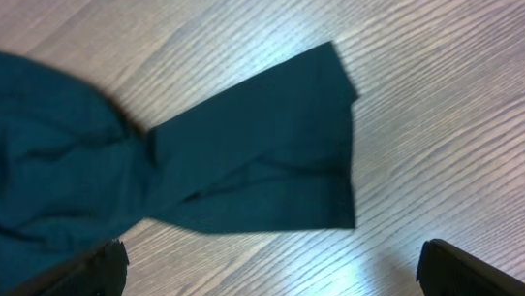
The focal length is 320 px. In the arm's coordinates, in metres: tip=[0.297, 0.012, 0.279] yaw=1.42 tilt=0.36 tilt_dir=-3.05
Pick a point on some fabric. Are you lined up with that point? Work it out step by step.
Fabric: pixel (237, 169)
Where the gripper would land: (295, 150)
Error right in the picture ≈ -0.072 m
Error up in the picture ≈ -0.026 m
Picture right, in the arm's axes = (cos(yaw), sin(yaw)) = (cos(1.42), sin(1.42)) = (0.150, 0.989)
Picture up, in the arm's axes = (-sin(yaw), cos(yaw)) = (-0.989, 0.150)
Move = error right × picture right + error up × picture up = -0.072 × (0.150, 0.989) + (-0.026) × (-0.989, 0.150) = (0.015, -0.075) m
Goal = tip + move = (0.297, 0.012) + (0.015, -0.075) = (0.312, -0.063) m
Length of the move = √(0.015² + (-0.075)²) = 0.076 m
Lined up (within 0.02 m)? 0.076 ≥ 0.02, so no
